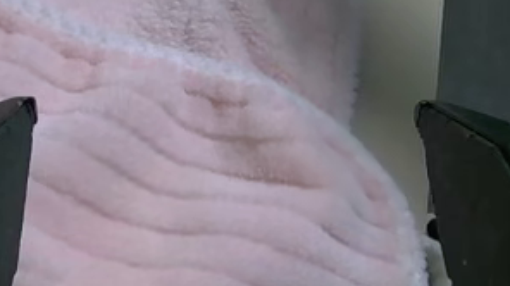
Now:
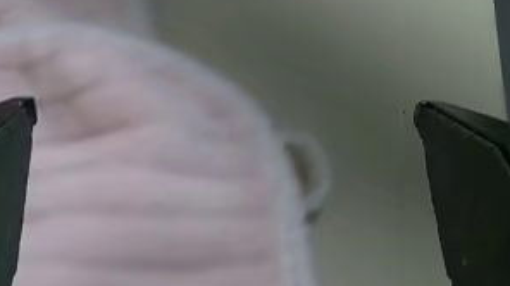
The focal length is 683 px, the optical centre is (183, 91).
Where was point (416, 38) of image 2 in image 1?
[385, 16]
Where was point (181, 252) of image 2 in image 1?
[176, 119]
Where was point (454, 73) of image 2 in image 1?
[410, 48]
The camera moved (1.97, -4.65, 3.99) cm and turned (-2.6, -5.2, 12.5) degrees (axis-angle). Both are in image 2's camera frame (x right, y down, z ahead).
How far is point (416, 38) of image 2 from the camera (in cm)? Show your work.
Match in image 1: (385, 16)
Lens distortion: small
Without the rotation = (385, 16) rotated by (2.6, 5.2, -12.5) degrees = (430, -69)
Parallax in y = -69 - 38 = -107 px
Pixels from centre = -69 - 91 = -160 px
Depth = (focal length * move down - pixels from centre * move ahead) / parallax = (683 * (-4.65) - (-160) * 3.99) / (-107) = (-3175.95 - (-638.4)) / (-107) = -2537.55 / (-107) = 23.7 cm
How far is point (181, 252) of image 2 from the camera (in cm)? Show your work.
Match in image 1: (176, 119)
Lens distortion: small
Without the rotation = (176, 119) rotated by (2.6, 5.2, -12.5) degrees = (240, 82)
Parallax in y = 82 - 252 = -170 px
Pixels from centre = 82 - 91 = -9 px
Depth = (focal length * move down - pixels from centre * move ahead) / parallax = (683 * (-4.65) - (-9) * 3.99) / (-170) = (-3175.95 - (-35.91)) / (-170) = -3140.04 / (-170) = 18.5 cm
